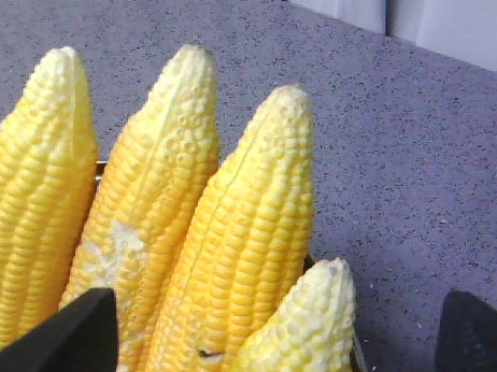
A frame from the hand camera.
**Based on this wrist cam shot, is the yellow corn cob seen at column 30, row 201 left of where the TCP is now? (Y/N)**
Y

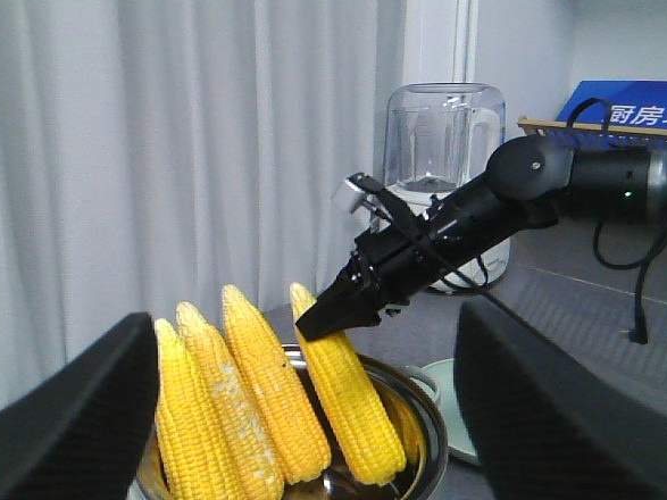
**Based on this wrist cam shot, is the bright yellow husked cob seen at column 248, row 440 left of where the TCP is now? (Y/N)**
Y

